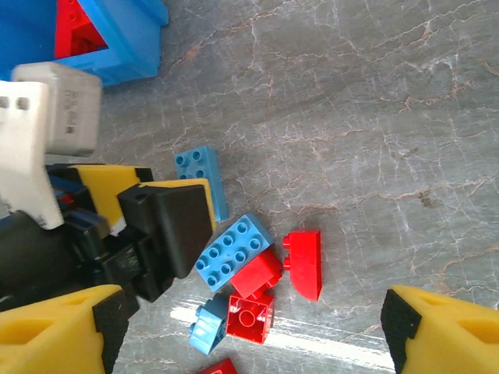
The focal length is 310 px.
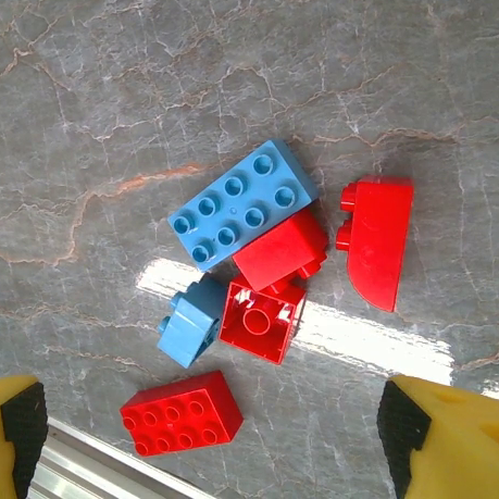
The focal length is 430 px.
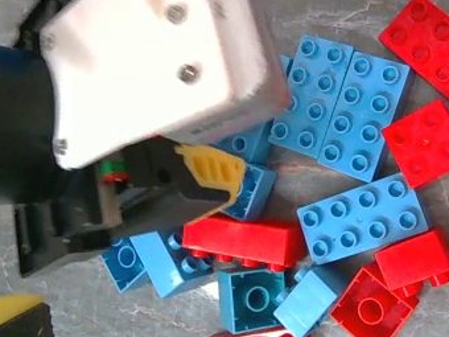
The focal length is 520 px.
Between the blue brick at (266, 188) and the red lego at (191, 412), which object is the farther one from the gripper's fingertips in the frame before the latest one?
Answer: The red lego
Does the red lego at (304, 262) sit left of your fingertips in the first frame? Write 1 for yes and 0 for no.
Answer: 0
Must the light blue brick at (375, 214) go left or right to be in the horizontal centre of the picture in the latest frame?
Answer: Left
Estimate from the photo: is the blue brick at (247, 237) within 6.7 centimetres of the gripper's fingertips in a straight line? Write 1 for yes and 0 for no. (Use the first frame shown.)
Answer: 0
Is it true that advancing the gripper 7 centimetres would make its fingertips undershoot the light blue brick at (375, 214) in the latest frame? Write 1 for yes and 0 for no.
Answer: 1
